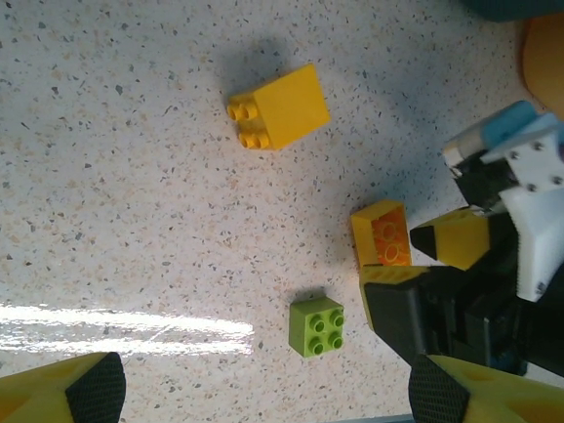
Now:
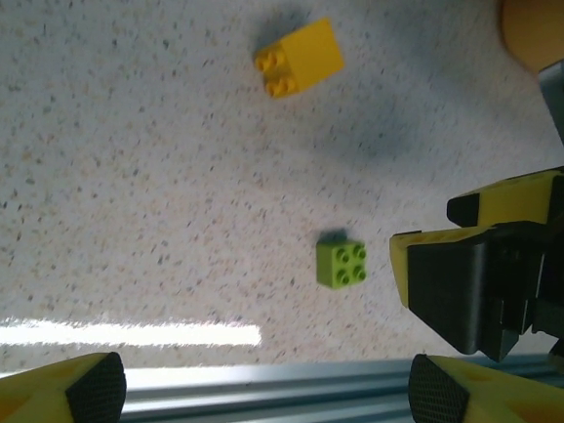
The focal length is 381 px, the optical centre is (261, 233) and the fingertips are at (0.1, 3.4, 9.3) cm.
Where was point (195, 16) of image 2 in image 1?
[156, 56]
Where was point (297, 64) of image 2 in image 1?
[272, 120]
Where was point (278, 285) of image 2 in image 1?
[244, 349]
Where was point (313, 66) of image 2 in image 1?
[292, 122]
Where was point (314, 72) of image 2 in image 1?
[292, 129]
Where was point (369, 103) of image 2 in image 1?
[361, 149]
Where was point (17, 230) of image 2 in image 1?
out of view
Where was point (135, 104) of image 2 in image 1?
[79, 159]
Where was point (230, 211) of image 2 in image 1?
[191, 274]
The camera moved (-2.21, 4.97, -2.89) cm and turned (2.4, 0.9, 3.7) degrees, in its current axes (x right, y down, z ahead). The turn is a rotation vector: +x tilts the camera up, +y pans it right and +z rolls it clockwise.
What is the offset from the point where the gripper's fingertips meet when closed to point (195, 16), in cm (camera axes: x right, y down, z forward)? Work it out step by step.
In image 1: (156, 56)
Lens distortion: small
Without the rotation = (156, 56) rotated by (-2.4, -0.9, -3.7) degrees = (141, 81)
Parallax in y = 81 - 16 = 65 px
Pixels from centre = 81 - 233 = -152 px
Depth = (focal length * move down - pixels from centre * move ahead) / parallax = (381 * 4.97 - (-152) * (-2.89)) / 65 = (1893.57 - 439.28) / 65 = 1454.29 / 65 = 22.4 cm
Right of the camera: about -3.9 cm
Down from the camera: about -13.0 cm
Offset = (right, down, depth) - fingertips = (-3.9, -13.0, 22.4) - (0.1, 3.4, 9.3) = (-4.0, -16.4, 13.1) cm
Between the fingers? no
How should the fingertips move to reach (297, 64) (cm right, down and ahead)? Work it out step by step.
In image 1: (272, 120)
Lens distortion: small
Without the rotation = (272, 120) rotated by (-2.4, -0.9, -3.7) degrees = (259, 137)
Parallax in y = 137 - 64 = 73 px
Pixels from centre = 137 - 233 = -96 px
Depth = (focal length * move down - pixels from centre * move ahead) / parallax = (381 * 4.97 - (-96) * (-2.89)) / 73 = (1893.57 - 277.44) / 73 = 1616.13 / 73 = 22.1 cm
Right of the camera = (x - centre x) * depth / focal length = (297 - 261) * 22.1 / 381 = 2.1 cm
Down from the camera = (y - centre y) * depth / focal length = (64 - 233) * 22.1 / 381 = -9.8 cm
Offset = (right, down, depth) - fingertips = (2.1, -9.8, 22.1) - (0.1, 3.4, 9.3) = (2.0, -13.2, 12.8) cm
Between the fingers? no
